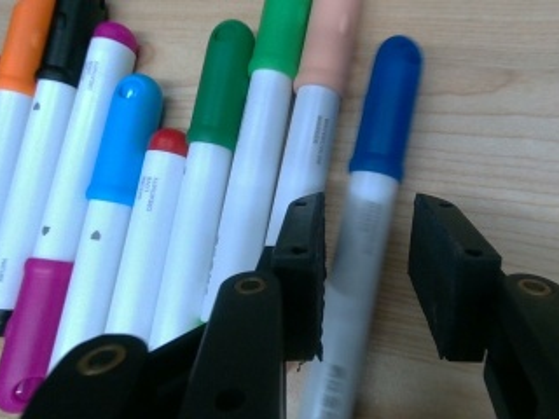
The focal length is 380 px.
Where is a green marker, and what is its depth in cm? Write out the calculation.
Position in the image: (224, 77)
Opposite edges: (182, 182), (225, 191)
Span in the image = sqrt((225 - 182)**2 + (191 - 182)**2) = 44 px
True span ~ 1.4 cm
Depth = focal length * true span / span in the image = 380 * 1.4 / 44 = 12.1 cm
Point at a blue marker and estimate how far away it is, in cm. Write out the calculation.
Position in the image: (376, 163)
Opposite edges: (341, 224), (387, 234)
Span in the image = sqrt((387 - 341)**2 + (234 - 224)**2) = 47 px
True span ~ 1.4 cm
Depth = focal length * true span / span in the image = 380 * 1.4 / 47 = 11.3 cm
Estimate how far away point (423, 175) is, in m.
0.123
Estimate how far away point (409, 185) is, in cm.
12.3
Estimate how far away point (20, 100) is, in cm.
13.9
